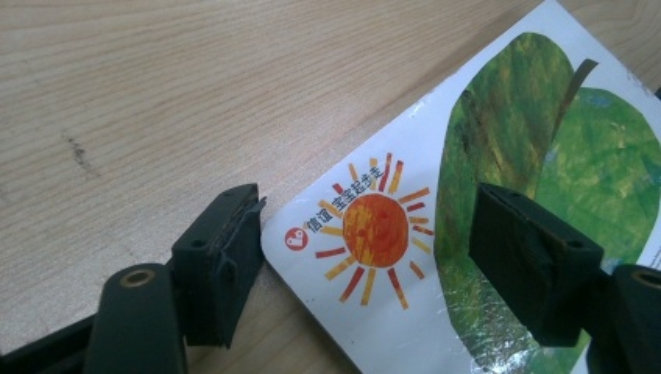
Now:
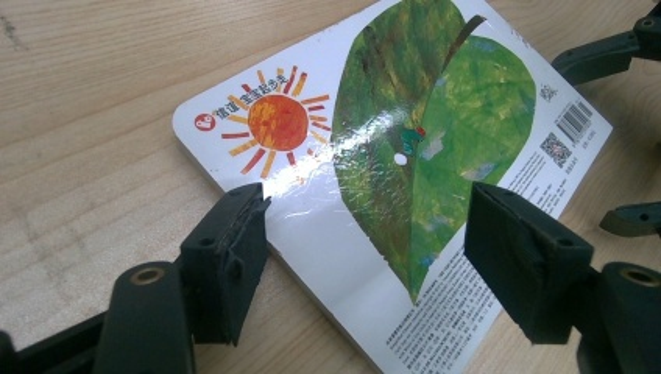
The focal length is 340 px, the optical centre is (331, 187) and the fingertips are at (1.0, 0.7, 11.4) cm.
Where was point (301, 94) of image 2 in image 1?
[398, 190]
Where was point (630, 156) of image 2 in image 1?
out of view
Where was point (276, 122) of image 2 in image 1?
[374, 230]
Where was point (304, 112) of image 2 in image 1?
[403, 214]
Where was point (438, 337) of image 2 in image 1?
out of view
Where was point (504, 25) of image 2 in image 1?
[619, 69]
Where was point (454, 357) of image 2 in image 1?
out of view
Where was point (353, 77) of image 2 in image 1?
[453, 160]
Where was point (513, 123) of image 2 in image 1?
[637, 202]
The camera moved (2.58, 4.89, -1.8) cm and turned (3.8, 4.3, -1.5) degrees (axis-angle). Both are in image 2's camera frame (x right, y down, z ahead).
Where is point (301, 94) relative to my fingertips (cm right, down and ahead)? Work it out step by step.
In image 1: (398, 190)
Lens distortion: small
Corrected for the turn = (398, 190) rotated by (-3.8, -4.3, 1.5) degrees = (372, 214)
Shift in y = 214 - 94 = 120 px
Pixels from centre = 214 - 187 = 27 px
Depth = (focal length * move down - pixels from centre * move ahead) / shift = (340 * 4.89 - 27 * (-1.8)) / 120 = (1662.6 - (-48.6)) / 120 = 1711.2 / 120 = 14.3 cm
Right of the camera = (x - centre x) * depth / focal length = (301 - 331) * 14.3 / 340 = -1.3 cm
Down from the camera = (y - centre y) * depth / focal length = (94 - 187) * 14.3 / 340 = -3.9 cm
From the fingertips = (right, down, depth) - fingertips = (-1.3, -3.9, 14.3) - (1.0, 0.7, 11.4) = (-2.3, -4.6, 2.9) cm
Is that point where the fingertips would close? no
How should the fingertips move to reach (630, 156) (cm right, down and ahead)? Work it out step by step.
In image 1: out of view, so can't triangulate
Depth ~ 21.0 cm
Right of the camera ~ 18.7 cm
Down from the camera ~ -1.9 cm
From the fingertips = (right, down, depth) - fingertips = (18.7, -1.9, 21.0) - (1.0, 0.7, 11.4) = (17.7, -2.6, 9.6) cm
Is that point where the fingertips would close? no
